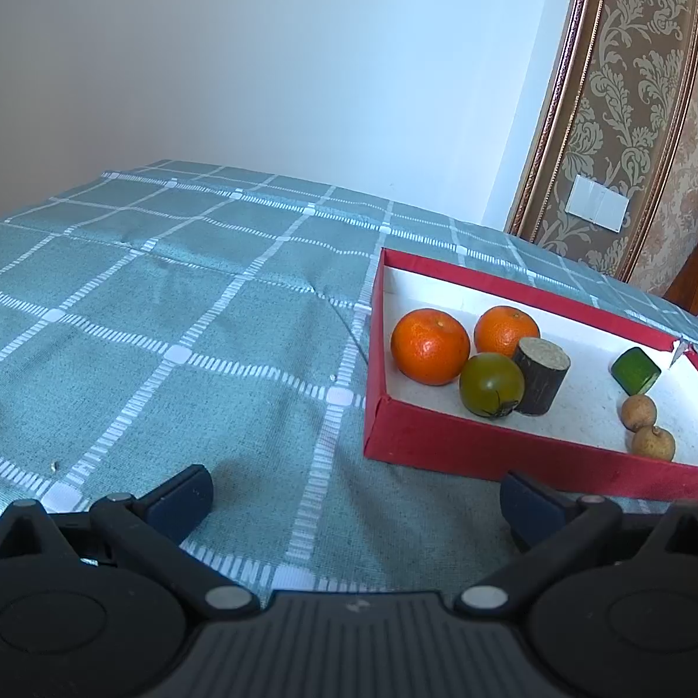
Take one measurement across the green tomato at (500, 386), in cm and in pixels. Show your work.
Real span ≈ 3.5 cm
Endpoints: (459, 379), (524, 391)
Span in pixels = √((524 − 459)² + (391 − 379)²) = 66 px
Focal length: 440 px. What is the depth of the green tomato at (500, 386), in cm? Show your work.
Distance = focal length × real span ÷ span in pixels = 440 × 3.5 ÷ 66 = 23.3 cm
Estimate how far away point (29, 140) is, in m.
0.626
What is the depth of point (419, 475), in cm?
18.8
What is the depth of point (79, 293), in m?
0.240
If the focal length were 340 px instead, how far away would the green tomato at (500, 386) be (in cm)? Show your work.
Distance = focal length × real span ÷ span in pixels = 340 × 3.5 ÷ 66 = 18.0 cm
